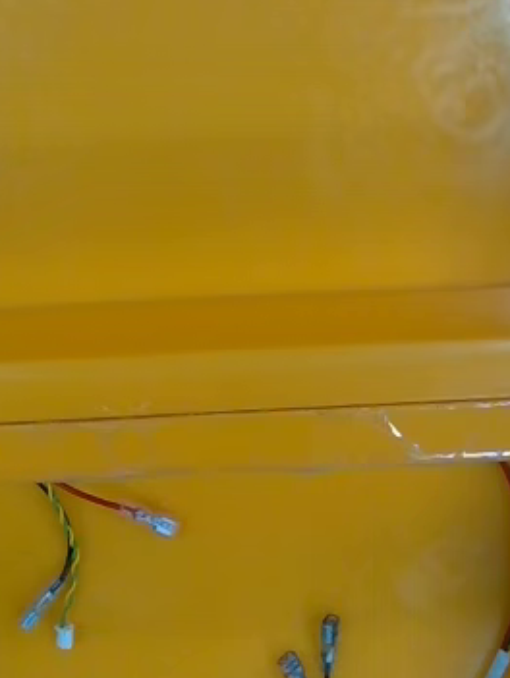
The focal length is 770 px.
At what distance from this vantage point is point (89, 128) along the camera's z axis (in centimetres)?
23.1

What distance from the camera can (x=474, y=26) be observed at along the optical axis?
0.786 ft

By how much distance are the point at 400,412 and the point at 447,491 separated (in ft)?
0.291

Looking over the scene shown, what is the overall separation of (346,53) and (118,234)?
0.283 ft

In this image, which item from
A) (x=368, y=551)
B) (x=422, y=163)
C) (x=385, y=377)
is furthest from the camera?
(x=368, y=551)

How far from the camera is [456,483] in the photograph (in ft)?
0.876

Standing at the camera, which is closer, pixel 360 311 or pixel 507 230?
pixel 360 311

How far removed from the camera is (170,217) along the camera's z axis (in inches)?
9.41

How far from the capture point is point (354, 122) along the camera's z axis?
240mm

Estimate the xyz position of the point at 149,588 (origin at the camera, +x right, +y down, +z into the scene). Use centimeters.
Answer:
(-3.7, 8.8, 26.2)

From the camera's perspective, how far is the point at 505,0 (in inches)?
9.41

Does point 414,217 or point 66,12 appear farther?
point 414,217

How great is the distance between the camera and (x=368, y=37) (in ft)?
0.776

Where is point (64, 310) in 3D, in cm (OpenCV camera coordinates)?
(-6.0, -0.9, 23.8)

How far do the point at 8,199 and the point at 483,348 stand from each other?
5.69 inches

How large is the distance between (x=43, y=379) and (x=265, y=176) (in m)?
0.100

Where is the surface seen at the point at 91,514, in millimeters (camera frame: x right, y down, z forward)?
(-56, 60, 255)

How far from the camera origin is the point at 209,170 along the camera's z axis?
23.8 centimetres

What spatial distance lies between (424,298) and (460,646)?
131 mm

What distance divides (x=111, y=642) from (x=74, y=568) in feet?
0.105

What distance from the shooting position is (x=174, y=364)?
18.4cm

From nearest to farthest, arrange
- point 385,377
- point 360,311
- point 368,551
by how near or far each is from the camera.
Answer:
point 385,377
point 360,311
point 368,551
